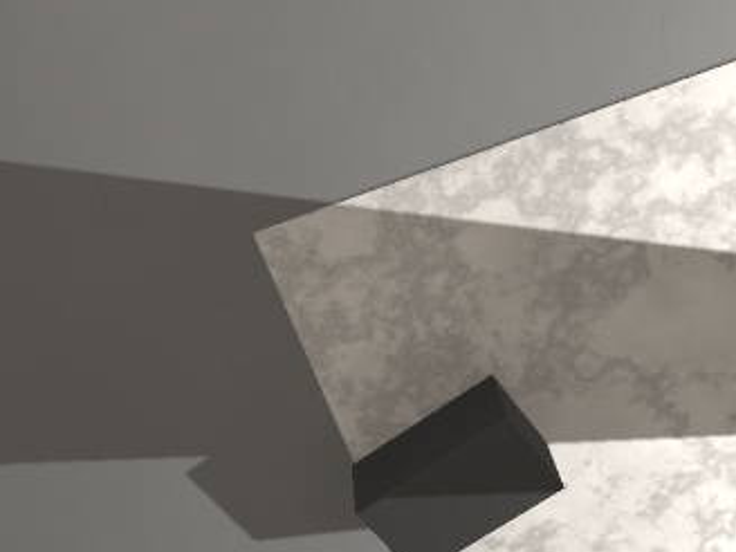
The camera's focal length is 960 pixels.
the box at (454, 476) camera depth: 35 cm.
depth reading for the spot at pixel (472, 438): 35 cm.
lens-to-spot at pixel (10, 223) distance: 34 cm.
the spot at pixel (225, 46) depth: 32 cm.
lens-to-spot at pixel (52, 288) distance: 35 cm.
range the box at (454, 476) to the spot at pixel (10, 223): 19 cm.
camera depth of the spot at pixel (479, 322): 37 cm.
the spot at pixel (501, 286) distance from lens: 36 cm.
